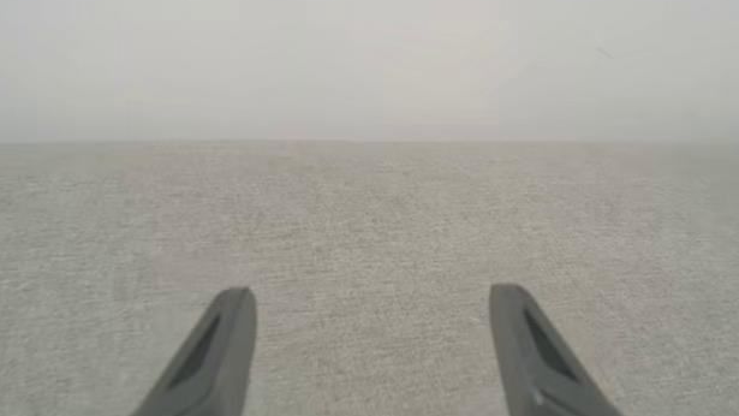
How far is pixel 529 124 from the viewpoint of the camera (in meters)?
0.59

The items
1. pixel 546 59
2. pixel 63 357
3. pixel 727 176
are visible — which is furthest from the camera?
pixel 546 59

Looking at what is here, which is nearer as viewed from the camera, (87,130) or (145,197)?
(145,197)

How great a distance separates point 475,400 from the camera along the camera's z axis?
0.21m

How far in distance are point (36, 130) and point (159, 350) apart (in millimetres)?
311

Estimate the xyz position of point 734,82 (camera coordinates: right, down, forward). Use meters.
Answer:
(0.414, -0.143, 0.656)

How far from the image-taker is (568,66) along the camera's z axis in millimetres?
570

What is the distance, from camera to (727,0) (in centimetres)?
58.9

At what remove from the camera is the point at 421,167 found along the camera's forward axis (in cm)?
33.7

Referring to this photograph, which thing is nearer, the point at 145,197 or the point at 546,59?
the point at 145,197

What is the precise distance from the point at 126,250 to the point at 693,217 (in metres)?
0.29

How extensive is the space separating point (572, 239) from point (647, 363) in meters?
0.08

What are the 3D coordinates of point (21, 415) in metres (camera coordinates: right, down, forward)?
(-0.112, 0.067, 0.189)

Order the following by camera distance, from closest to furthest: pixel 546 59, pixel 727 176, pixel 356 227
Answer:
pixel 356 227 < pixel 727 176 < pixel 546 59

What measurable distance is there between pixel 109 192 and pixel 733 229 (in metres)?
0.33

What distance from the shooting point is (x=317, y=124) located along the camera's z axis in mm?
516

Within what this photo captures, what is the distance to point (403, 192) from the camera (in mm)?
314

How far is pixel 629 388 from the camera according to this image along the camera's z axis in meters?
0.22

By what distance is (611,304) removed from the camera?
0.26 metres

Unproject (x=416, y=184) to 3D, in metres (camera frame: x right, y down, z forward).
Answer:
(0.025, -0.013, 0.323)

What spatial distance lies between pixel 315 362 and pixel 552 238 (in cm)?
14.0

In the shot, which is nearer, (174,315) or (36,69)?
(174,315)

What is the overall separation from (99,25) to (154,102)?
6.8 cm
